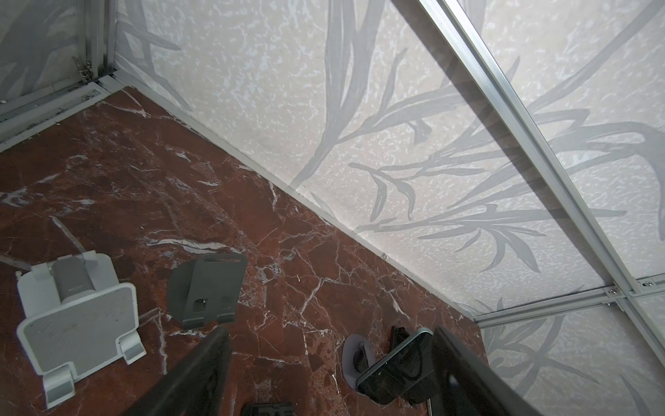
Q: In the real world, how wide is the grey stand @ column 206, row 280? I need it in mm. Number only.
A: 97
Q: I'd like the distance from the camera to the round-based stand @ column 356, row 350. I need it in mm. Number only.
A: 437
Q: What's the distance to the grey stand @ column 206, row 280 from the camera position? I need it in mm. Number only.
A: 267
